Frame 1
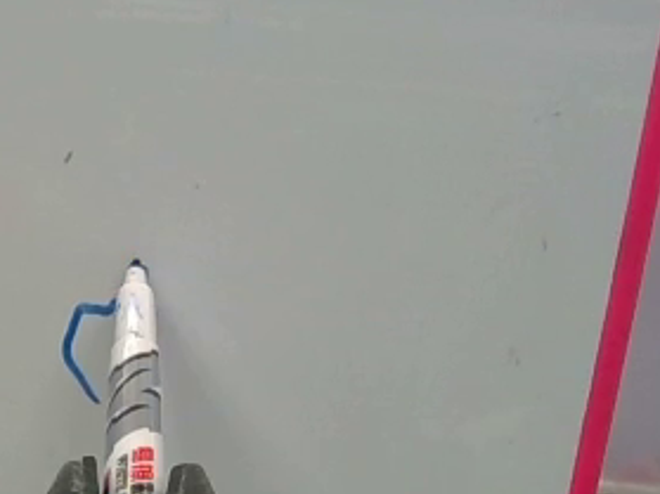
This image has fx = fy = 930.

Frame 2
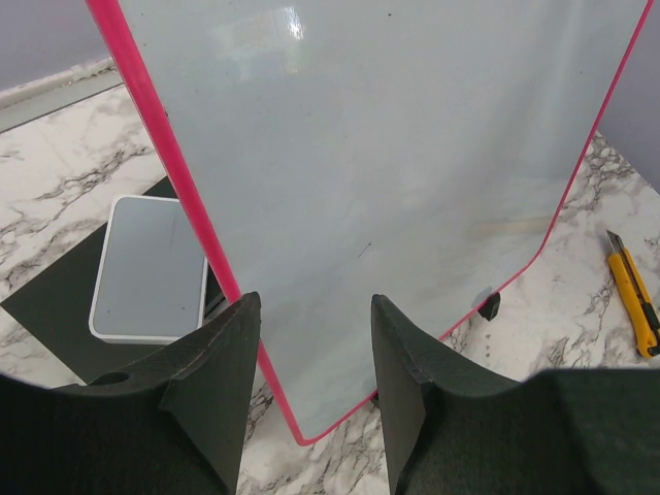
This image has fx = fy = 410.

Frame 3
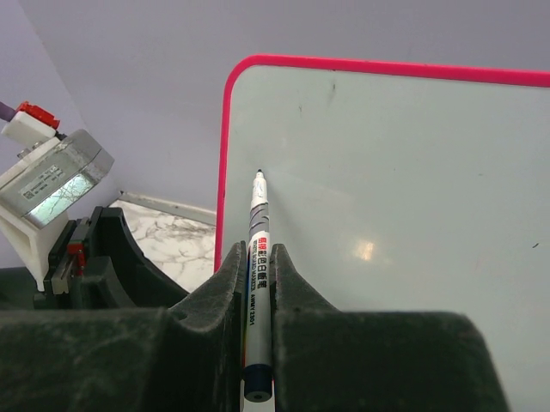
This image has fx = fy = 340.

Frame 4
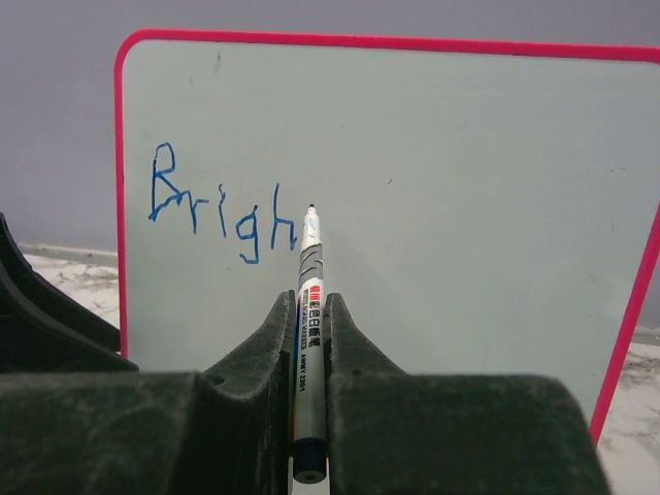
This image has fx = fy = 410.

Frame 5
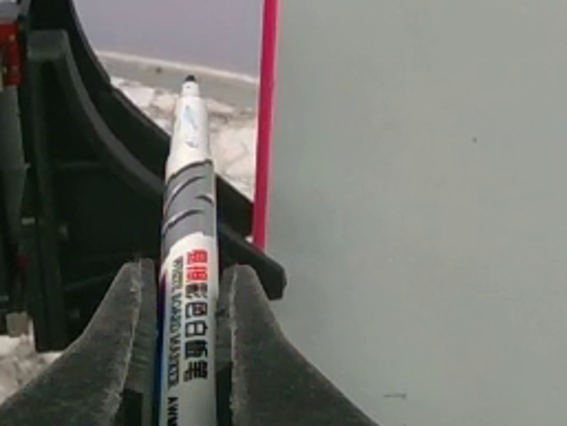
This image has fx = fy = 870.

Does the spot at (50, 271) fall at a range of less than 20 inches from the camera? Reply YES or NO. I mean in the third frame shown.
YES
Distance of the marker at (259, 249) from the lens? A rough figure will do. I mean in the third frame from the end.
about 6 inches
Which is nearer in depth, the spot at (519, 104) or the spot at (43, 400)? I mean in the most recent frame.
the spot at (43, 400)
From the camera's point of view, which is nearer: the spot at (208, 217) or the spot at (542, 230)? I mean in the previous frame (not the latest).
the spot at (542, 230)
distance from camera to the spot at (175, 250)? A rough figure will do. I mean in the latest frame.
about 6 inches
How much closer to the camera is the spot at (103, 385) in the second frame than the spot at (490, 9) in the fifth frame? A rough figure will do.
7 inches
